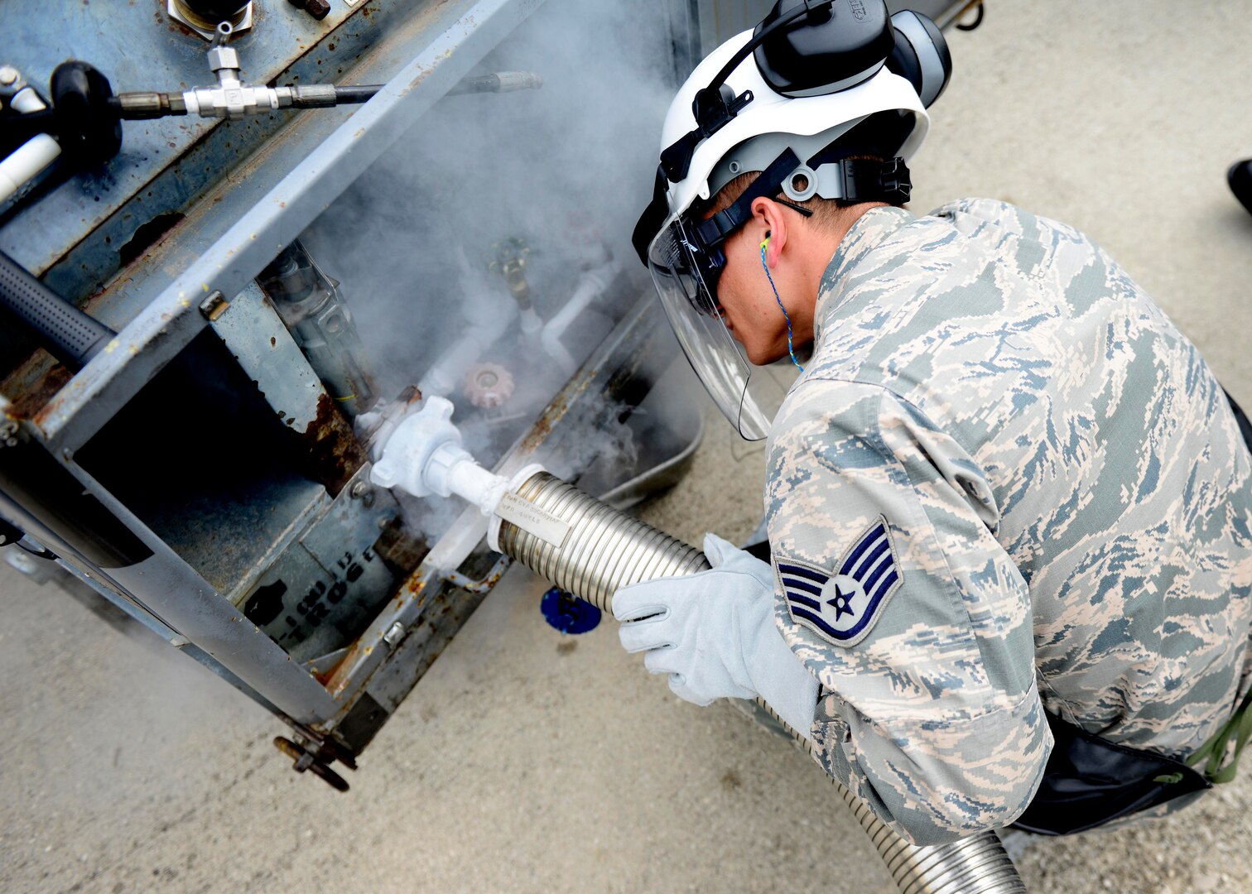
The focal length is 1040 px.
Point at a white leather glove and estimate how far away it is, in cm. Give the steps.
Pixel: (719, 634)
Edges: (633, 583), (816, 701)
Span in pixels = √((816 - 633)² + (701 - 583)²) = 218 px
Real span ≈ 23.1 cm
Distance from the camera = focal length × real span / span in pixels = 1040 × 23.1 / 218 = 110.2 cm
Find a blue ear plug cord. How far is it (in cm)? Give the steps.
Pixel: (780, 305)
Edges: (762, 242), (800, 371)
Span in pixels = √((800 - 762)² + (371 - 242)²) = 134 px
Real span ≈ 14.7 cm
Distance from the camera = focal length × real span / span in pixels = 1040 × 14.7 / 134 = 114.1 cm
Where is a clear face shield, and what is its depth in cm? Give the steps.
Pixel: (705, 324)
Edges: (662, 226), (753, 439)
Span in pixels = √((753 - 662)² + (439 - 226)²) = 232 px
Real span ≈ 27.3 cm
Distance from the camera = focal length × real span / span in pixels = 1040 × 27.3 / 232 = 122.4 cm
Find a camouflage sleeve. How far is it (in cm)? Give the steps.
Pixel: (902, 612)
Edges: (830, 383), (973, 830)
Span in pixels = √((973 - 830)² + (830 - 383)²) = 469 px
Real span ≈ 39.2 cm
Distance from the camera = focal length × real span / span in pixels = 1040 × 39.2 / 469 = 86.9 cm
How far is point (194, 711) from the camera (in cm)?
154.8
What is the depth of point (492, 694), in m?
1.530
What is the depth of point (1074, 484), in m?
0.908
